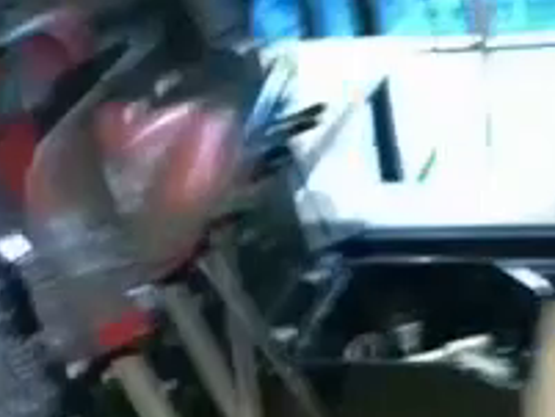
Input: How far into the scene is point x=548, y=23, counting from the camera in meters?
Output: 3.354 meters
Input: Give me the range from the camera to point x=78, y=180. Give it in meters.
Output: 0.239 meters
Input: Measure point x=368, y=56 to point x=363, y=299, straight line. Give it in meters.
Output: 0.778 meters
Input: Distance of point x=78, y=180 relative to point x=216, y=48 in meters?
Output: 0.085 meters
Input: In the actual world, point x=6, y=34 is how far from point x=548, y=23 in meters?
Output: 3.376 meters
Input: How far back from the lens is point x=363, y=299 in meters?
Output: 0.482 meters
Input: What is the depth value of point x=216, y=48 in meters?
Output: 0.305 meters
